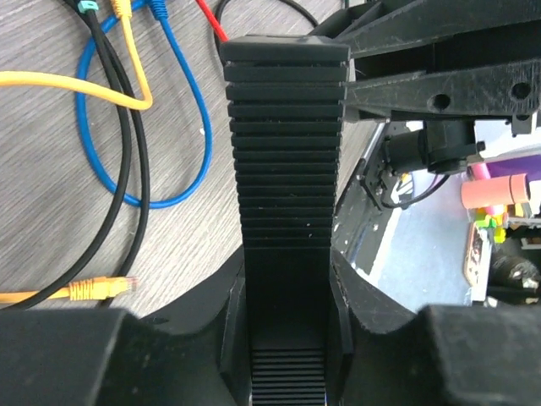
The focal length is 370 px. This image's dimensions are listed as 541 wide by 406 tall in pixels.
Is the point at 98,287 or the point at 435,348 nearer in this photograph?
the point at 435,348

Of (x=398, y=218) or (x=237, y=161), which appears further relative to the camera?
(x=398, y=218)

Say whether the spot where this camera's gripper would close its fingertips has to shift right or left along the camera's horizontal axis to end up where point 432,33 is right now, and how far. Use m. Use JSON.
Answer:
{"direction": "right", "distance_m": 0.063}

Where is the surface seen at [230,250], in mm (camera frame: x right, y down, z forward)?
(-38, 46, 351)

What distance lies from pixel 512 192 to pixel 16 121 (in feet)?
2.871

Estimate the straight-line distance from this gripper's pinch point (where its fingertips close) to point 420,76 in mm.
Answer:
98

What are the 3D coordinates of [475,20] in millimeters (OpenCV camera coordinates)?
(85, -76, 146)

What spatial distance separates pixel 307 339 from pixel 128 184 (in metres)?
0.225

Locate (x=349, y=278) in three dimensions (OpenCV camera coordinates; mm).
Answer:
(22, 21, 99)

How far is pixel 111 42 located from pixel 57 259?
169mm

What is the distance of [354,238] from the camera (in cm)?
50.0

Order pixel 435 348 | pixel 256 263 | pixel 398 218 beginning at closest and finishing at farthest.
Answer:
pixel 435 348
pixel 256 263
pixel 398 218

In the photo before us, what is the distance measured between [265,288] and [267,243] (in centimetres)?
1.4

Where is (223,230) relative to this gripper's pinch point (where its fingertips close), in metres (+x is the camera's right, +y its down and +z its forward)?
(-0.050, 0.007, 0.200)

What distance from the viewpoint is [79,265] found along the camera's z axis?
0.237 m

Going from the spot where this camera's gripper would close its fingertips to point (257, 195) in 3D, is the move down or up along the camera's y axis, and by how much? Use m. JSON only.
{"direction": "up", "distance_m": 0.020}

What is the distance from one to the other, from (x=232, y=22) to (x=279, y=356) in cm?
36.6

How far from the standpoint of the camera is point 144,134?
303 mm

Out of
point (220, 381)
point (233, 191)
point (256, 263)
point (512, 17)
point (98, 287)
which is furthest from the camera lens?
point (233, 191)

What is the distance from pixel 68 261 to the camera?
0.836 ft

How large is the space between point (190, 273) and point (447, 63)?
250mm

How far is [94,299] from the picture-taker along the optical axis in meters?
0.263

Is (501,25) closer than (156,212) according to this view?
Yes

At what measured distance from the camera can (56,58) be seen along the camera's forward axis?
0.264 metres

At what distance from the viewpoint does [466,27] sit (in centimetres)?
14.7

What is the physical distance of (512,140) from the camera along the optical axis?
17.26 inches

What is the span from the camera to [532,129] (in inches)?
6.68
